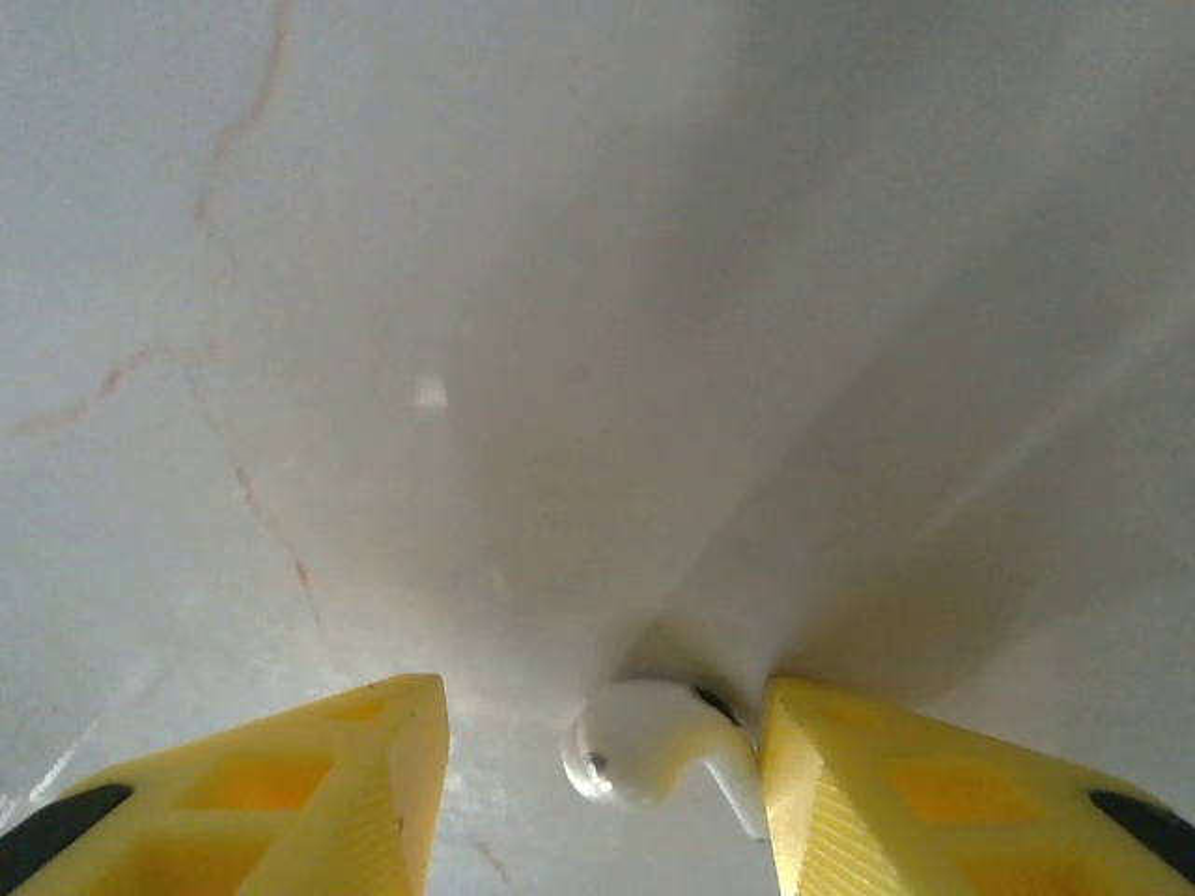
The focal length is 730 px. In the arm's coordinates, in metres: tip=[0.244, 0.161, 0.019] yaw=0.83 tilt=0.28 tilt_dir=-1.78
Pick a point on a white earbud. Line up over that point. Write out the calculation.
White earbud: at (645, 747)
Going straight down, the gripper lands at: (604, 711)
Error right in the picture: about 0.006 m
Error up in the picture: about -0.001 m
Picture right, in the arm's axes = (cos(yaw), sin(yaw)) = (cos(0.83), sin(0.83)) = (0.675, 0.738)
Picture up, in the arm's axes = (-sin(yaw), cos(yaw)) = (-0.738, 0.675)
Move = error right * picture right + error up * picture up = 0.006 * (0.675, 0.738) + (-0.001) * (-0.738, 0.675) = (0.005, 0.004) m
Target = tip + move = (0.244, 0.161) + (0.005, 0.004) = (0.249, 0.165) m
Distance to move = sqrt(0.005^2 + 0.004^2) = 0.006 m
Already lined up (within 0.02 m)? 0.006 < 0.02, so yes
